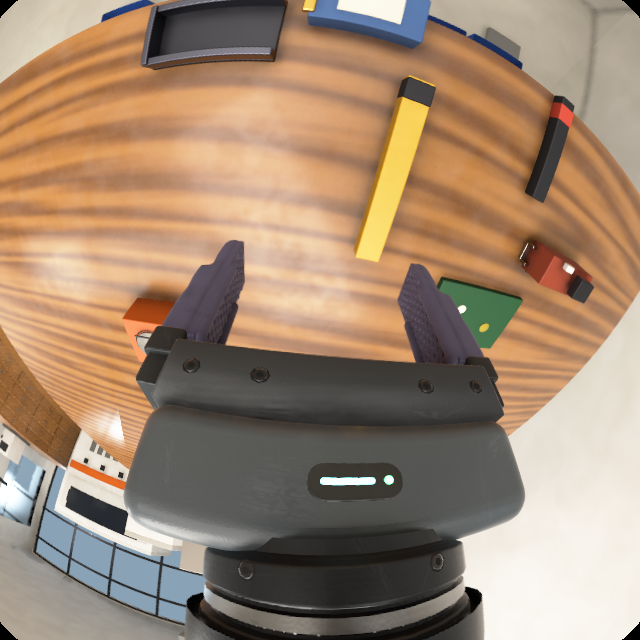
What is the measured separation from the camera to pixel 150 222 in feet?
0.935

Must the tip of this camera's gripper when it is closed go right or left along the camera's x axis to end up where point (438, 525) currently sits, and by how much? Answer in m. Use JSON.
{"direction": "right", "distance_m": 0.020}

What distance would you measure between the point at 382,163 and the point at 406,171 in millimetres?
27

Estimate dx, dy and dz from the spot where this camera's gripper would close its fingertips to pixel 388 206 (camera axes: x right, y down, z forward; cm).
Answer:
(7.1, -9.6, 11.4)

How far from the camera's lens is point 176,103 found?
0.192 m

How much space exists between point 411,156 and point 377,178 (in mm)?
45

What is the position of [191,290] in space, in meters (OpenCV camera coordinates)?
(-0.052, -0.012, 0.098)

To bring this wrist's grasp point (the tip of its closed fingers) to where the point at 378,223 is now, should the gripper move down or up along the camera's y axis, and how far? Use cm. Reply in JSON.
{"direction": "up", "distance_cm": 8.0}

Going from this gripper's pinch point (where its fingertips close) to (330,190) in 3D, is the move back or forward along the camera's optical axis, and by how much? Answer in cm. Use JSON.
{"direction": "forward", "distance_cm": 12.4}

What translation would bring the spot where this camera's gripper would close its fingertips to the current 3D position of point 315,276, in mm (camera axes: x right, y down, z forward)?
(-10, -30, 199)

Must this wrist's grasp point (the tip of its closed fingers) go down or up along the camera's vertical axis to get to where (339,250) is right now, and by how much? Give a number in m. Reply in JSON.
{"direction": "up", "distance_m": 0.059}

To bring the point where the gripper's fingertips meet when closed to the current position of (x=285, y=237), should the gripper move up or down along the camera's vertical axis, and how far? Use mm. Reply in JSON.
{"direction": "up", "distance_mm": 73}

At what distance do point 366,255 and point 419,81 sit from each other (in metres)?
0.210

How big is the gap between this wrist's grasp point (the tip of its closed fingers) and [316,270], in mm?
197

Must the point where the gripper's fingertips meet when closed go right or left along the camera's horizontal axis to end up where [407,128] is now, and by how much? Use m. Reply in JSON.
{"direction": "right", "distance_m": 0.084}

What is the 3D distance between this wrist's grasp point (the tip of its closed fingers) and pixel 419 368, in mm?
94

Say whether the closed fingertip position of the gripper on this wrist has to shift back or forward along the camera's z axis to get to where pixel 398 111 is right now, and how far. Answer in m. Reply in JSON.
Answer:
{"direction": "forward", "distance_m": 0.046}

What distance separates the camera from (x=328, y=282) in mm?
357

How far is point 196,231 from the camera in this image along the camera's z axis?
30.0 cm

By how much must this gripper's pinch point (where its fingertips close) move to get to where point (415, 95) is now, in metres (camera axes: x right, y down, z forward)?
(0.089, -0.190, 0.030)
